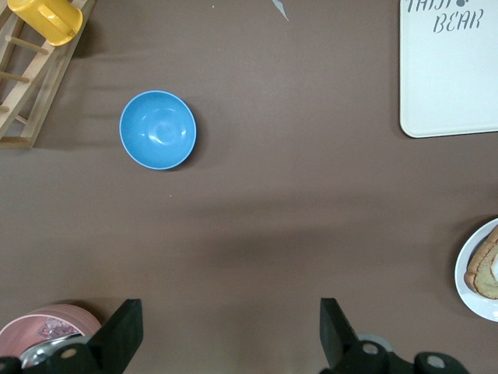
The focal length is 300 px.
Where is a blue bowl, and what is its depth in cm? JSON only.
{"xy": [158, 132], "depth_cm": 55.9}
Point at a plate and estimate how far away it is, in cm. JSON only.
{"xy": [485, 307], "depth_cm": 58.8}
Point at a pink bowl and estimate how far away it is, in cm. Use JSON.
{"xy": [19, 334], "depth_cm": 60.0}
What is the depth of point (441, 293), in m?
0.610
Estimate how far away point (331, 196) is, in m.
0.582
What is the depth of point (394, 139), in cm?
55.8
